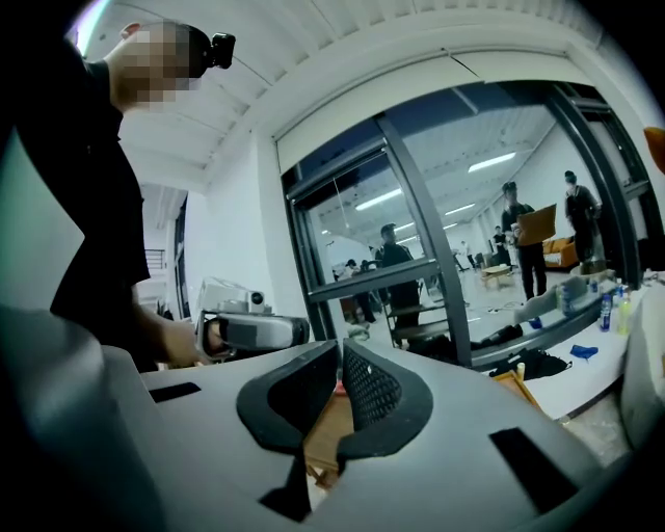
The image puts the spot at pixel (228, 152) at a depth of 1.272 m.
The spot at pixel (453, 262) sits 0.662 m from the camera.
Comparing the spot at pixel (377, 170) with the spot at pixel (207, 251), the nearer to the camera is the spot at pixel (377, 170).
Comparing the spot at pixel (316, 314) with the spot at pixel (283, 337), the object at greater depth is the spot at pixel (316, 314).
